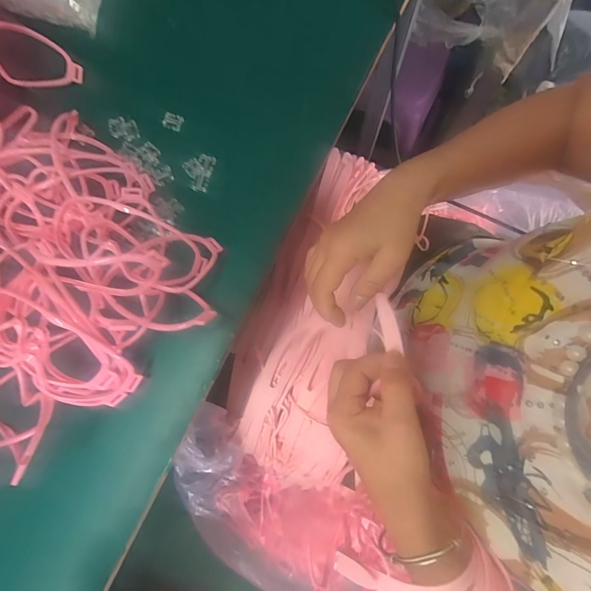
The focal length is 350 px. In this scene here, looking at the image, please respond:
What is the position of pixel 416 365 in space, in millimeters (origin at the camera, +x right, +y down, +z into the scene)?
(121, 70, 351)

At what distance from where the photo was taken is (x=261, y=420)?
0.433m

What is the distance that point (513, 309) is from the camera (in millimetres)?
259

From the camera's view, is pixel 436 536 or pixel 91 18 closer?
pixel 436 536

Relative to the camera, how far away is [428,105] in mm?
954

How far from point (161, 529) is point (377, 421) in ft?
3.600

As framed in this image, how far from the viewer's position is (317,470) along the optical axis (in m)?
0.441

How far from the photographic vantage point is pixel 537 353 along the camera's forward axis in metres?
0.223

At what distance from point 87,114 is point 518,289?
445 millimetres

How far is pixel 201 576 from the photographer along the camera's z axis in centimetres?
99.0

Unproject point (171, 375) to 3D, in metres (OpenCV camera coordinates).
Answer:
(-0.113, 0.073, 0.321)

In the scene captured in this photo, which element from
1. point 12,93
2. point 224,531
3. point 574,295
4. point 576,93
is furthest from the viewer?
point 224,531

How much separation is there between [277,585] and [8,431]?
656 mm

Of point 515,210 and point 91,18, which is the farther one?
point 515,210

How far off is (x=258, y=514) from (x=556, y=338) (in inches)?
35.74

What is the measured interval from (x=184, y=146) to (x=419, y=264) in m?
0.312

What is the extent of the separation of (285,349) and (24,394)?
0.261 m

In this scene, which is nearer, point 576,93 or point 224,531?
point 576,93

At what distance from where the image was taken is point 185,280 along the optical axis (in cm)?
32.8

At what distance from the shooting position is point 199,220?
14.19 inches

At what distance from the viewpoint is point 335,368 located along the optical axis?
0.932ft

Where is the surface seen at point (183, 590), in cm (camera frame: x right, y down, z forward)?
(-30.0, 79.2, 94.4)

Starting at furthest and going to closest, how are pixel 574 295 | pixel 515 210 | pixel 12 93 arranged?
pixel 515 210
pixel 12 93
pixel 574 295
